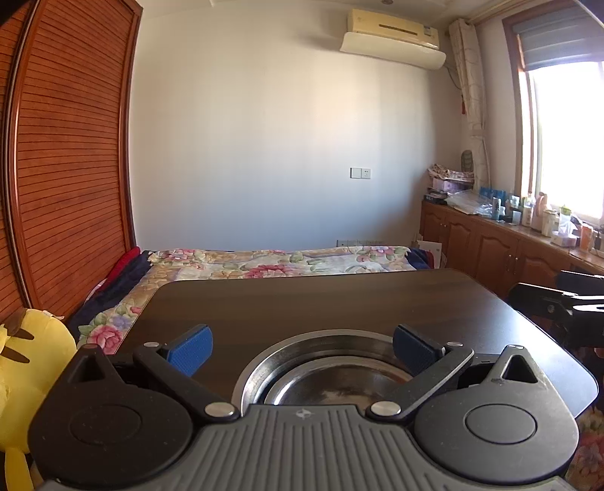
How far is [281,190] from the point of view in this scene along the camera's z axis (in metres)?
2.034

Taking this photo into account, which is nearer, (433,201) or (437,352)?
(437,352)

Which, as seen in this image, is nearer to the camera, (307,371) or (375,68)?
(307,371)

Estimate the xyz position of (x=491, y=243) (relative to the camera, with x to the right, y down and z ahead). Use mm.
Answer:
(1090, -120, 1384)

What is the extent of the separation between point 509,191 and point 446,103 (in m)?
0.956

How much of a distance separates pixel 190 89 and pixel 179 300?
1927 millimetres

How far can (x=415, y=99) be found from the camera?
1.882 meters

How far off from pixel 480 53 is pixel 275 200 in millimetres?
2082

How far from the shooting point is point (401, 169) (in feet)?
6.810

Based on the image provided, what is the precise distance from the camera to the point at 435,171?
1985mm

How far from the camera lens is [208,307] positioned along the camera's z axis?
432mm

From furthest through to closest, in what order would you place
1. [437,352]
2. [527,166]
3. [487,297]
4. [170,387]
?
[527,166] > [487,297] > [437,352] > [170,387]

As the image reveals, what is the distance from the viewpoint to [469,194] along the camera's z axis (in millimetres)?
1757

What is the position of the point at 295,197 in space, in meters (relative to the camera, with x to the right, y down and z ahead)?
(-0.069, -0.494, 2.063)

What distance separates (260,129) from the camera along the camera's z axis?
1857 mm

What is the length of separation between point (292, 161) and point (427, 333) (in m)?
1.833

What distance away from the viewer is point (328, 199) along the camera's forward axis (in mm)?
2094

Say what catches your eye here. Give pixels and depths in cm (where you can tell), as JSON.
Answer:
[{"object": "large steel bowl", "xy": [261, 363], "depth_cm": 20.5}, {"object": "smaller steel bowl", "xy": [340, 385], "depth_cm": 21.7}, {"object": "floral cover", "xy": [279, 261], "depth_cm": 136.2}, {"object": "yellow plush toy", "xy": [26, 363]}, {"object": "dark wooden table", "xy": [340, 302], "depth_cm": 45.2}]
